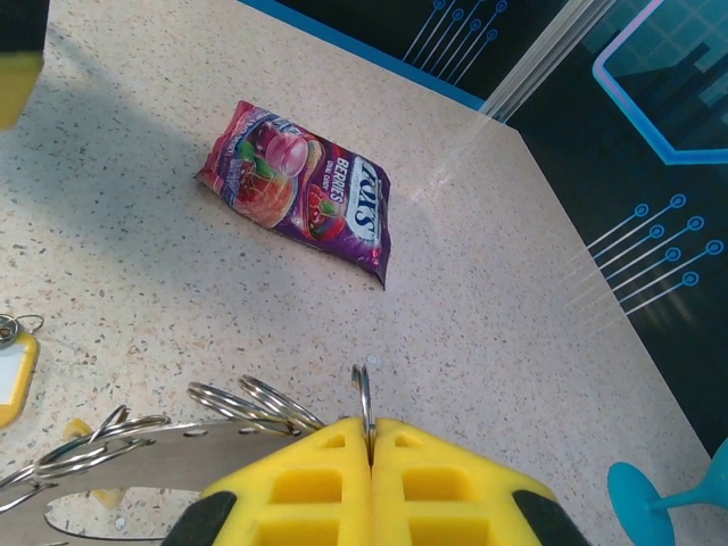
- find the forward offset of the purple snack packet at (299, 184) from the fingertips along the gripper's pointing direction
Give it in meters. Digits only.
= 0.267
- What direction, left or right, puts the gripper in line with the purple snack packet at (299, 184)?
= left
